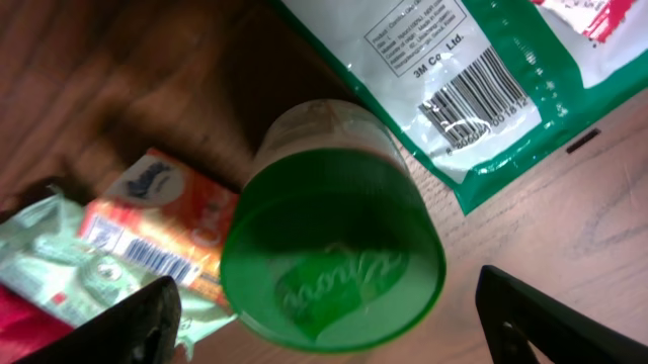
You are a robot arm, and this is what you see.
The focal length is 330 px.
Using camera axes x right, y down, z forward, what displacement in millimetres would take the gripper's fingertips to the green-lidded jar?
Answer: (4, -12, -4)
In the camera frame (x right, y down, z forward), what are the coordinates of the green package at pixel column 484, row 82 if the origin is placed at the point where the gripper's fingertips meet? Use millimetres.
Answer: (69, -76, 43)
